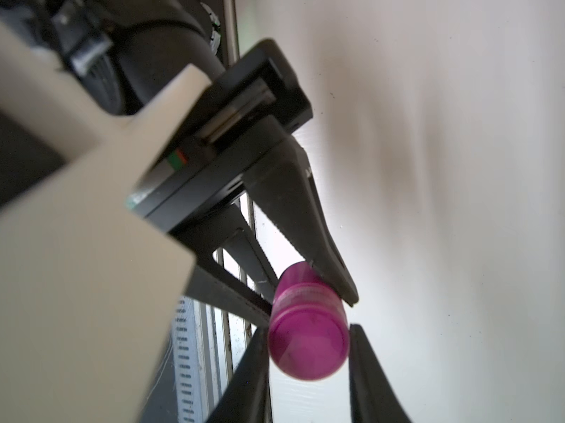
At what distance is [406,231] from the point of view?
0.22 meters

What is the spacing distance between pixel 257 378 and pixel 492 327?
0.23m

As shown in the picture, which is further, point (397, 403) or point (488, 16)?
point (488, 16)

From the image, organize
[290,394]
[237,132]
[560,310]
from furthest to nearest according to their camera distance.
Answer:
[290,394], [560,310], [237,132]

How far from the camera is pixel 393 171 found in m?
0.22

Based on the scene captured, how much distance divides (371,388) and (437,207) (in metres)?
0.19

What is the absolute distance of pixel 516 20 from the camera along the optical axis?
180 mm

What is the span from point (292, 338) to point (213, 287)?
0.04m

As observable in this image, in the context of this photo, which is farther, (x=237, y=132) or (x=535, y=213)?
(x=535, y=213)

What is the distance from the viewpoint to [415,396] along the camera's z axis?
0.22 m

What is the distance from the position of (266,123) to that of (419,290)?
0.699 feet

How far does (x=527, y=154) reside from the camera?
0.18 meters

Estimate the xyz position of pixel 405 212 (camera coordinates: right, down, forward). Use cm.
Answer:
(11.7, 0.0, 21.7)

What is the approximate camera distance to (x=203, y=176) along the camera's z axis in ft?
0.28

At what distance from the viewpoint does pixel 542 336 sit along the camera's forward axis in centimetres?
18.1

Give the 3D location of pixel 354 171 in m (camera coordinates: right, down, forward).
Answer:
(0.073, -0.038, 0.232)

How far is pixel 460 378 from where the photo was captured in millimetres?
205
